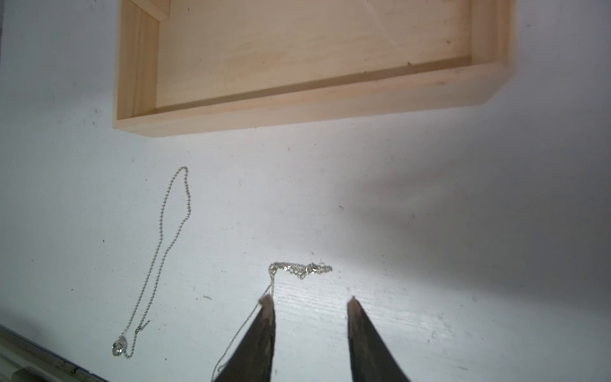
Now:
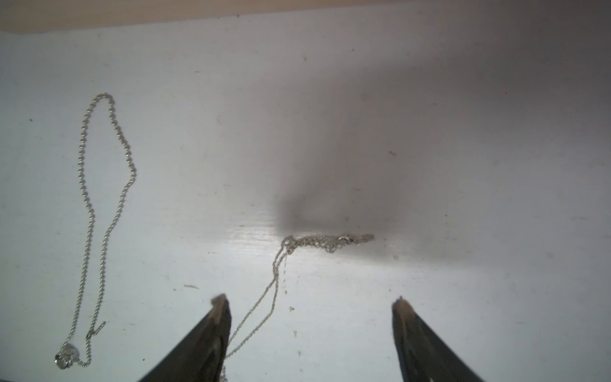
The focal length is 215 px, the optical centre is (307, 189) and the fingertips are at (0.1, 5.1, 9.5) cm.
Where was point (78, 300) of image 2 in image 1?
[137, 300]
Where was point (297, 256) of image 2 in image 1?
[278, 279]
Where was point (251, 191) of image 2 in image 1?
[253, 228]
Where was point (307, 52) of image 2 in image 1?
[290, 145]
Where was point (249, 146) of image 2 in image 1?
[255, 199]
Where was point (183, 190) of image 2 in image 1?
[214, 225]
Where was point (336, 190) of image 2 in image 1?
[305, 231]
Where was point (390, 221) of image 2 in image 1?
[342, 257]
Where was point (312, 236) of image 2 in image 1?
[289, 264]
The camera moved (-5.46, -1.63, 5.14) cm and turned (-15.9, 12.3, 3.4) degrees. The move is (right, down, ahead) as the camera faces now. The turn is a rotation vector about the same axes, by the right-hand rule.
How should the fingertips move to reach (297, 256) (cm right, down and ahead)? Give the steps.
Match in image 1: (278, 279)
Lens distortion: small
With the camera's turn undone = (278, 279) rotated by (15.9, -12.3, -3.4) degrees = (236, 220)
Parallax in x = 236 - 297 = -61 px
Pixels from centre = 236 - 307 = -71 px
Depth = (focal length * move right - pixels from centre * move ahead) / parallax = (215 * (-5.46) - (-71) * 5.14) / (-61) = (-1173.9 - (-364.94)) / (-61) = -808.96 / (-61) = 13.3 cm
Right of the camera ~ -0.6 cm
Down from the camera ~ 3.8 cm
Offset = (right, down, depth) - fingertips = (-0.6, 3.8, 13.3) - (0.1, 5.1, 9.5) = (-0.7, -1.3, 3.8) cm
Would closing now pinch that exact spot? no
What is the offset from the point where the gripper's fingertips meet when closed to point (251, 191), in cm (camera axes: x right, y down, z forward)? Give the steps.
Match in image 1: (253, 228)
Lens distortion: small
With the camera's turn undone = (253, 228) rotated by (15.9, -12.3, -3.4) degrees = (202, 173)
Parallax in x = 202 - 251 = -49 px
Pixels from centre = 202 - 307 = -105 px
Depth = (focal length * move right - pixels from centre * move ahead) / parallax = (215 * (-5.46) - (-105) * 5.14) / (-49) = (-1173.9 - (-539.7)) / (-49) = -634.2 / (-49) = 12.9 cm
Right of the camera = (x - centre x) * depth / focal length = (251 - 307) * 12.9 / 215 = -3.4 cm
Down from the camera = (y - centre y) * depth / focal length = (191 - 189) * 12.9 / 215 = 0.1 cm
Offset = (right, down, depth) - fingertips = (-3.4, 0.1, 12.9) - (0.1, 5.1, 9.5) = (-3.5, -5.0, 3.4) cm
Would closing now pinch that exact spot? no
